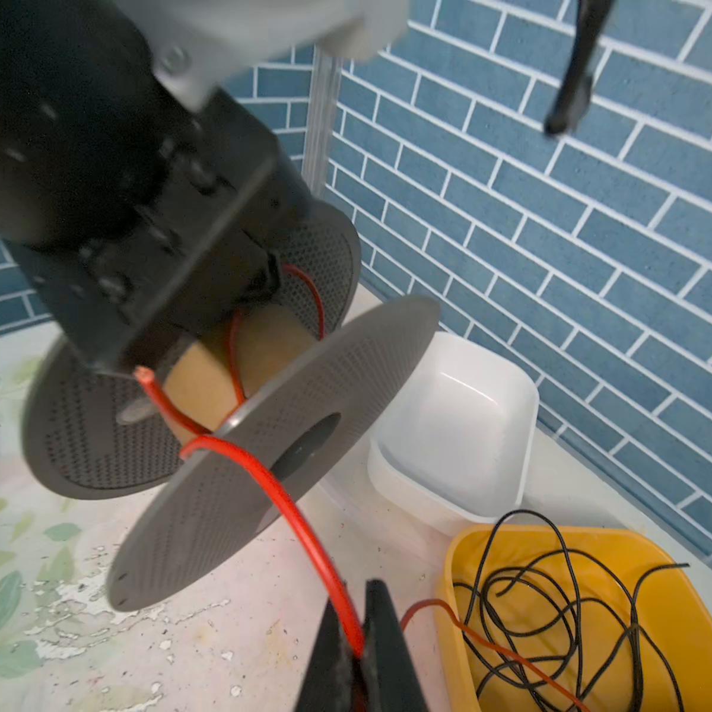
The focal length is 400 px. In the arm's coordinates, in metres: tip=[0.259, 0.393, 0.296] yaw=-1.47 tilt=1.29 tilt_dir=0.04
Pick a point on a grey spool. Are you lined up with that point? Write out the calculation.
Grey spool: at (330, 394)
Going straight down, the gripper lands: below the picture
Error right in the picture ≈ -0.003 m
Error up in the picture ≈ 0.083 m
Picture right, in the arm's axes = (cos(yaw), sin(yaw)) = (cos(-1.47), sin(-1.47)) = (0.101, -0.995)
Picture up, in the arm's axes = (-sin(yaw), cos(yaw)) = (0.995, 0.101)
Move = error right * picture right + error up * picture up = -0.003 * (0.101, -0.995) + 0.083 * (0.995, 0.101) = (0.082, 0.011) m
New position = tip + move = (0.259, 0.393) + (0.082, 0.011) = (0.341, 0.404) m
Length of the move = sqrt(0.082^2 + 0.011^2) = 0.083 m
Lined up (within 0.02 m)? 0.083 >= 0.02, so no
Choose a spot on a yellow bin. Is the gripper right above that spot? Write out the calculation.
Yellow bin: at (674, 616)
Going straight down, the gripper lands: below the picture
Error right in the picture ≈ 0.361 m
Error up in the picture ≈ 0.089 m
Picture right, in the arm's axes = (cos(yaw), sin(yaw)) = (cos(-1.47), sin(-1.47)) = (0.101, -0.995)
Picture up, in the arm's axes = (-sin(yaw), cos(yaw)) = (0.995, 0.101)
Move = error right * picture right + error up * picture up = 0.361 * (0.101, -0.995) + 0.089 * (0.995, 0.101) = (0.125, -0.350) m
New position = tip + move = (0.259, 0.393) + (0.125, -0.350) = (0.384, 0.043) m
Length of the move = sqrt(0.125^2 + (-0.350)^2) = 0.372 m
Lined up (within 0.02 m)? 0.372 >= 0.02, so no
